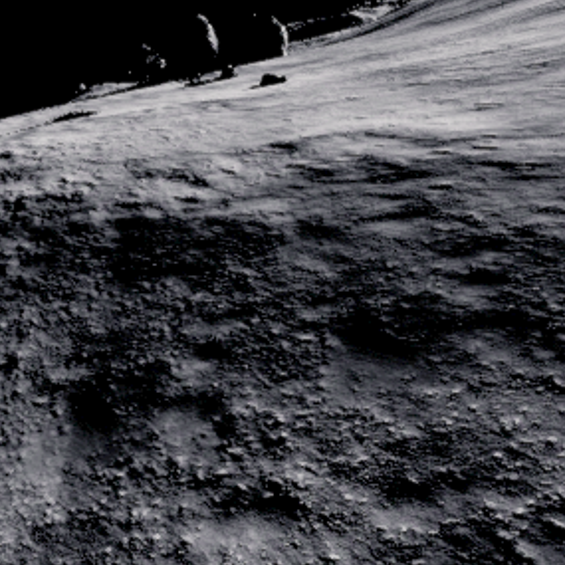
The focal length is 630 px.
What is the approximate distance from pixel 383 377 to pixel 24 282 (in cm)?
852

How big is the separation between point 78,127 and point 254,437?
25616 millimetres

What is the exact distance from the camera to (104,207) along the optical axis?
16.4 m

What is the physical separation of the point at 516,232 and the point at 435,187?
311 centimetres

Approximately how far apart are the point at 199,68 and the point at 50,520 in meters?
71.3

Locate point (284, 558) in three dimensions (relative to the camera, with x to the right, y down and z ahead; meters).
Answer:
(-0.02, 2.58, 6.15)

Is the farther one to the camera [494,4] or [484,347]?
[494,4]

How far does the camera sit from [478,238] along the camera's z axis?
10813mm

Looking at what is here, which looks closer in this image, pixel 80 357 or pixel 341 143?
pixel 80 357

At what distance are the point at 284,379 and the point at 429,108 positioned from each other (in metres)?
14.0

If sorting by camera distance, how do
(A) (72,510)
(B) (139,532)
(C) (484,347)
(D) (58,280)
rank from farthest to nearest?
(D) (58,280) → (C) (484,347) → (A) (72,510) → (B) (139,532)

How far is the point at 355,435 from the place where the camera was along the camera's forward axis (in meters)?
7.49

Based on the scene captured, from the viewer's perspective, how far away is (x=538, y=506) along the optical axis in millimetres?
6099

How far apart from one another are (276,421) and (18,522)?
10.8 ft

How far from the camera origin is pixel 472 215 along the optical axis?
11738mm

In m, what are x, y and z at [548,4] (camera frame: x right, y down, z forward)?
(19.57, -20.93, 49.67)

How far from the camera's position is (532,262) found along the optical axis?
32.1ft

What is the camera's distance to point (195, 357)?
9.58 meters

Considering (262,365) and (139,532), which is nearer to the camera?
(139,532)

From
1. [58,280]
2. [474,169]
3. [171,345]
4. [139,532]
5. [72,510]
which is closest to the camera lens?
[139,532]

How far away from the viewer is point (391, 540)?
20.1 feet

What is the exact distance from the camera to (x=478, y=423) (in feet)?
23.6

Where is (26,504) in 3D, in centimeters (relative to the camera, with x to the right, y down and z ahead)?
(-314, 270, 752)
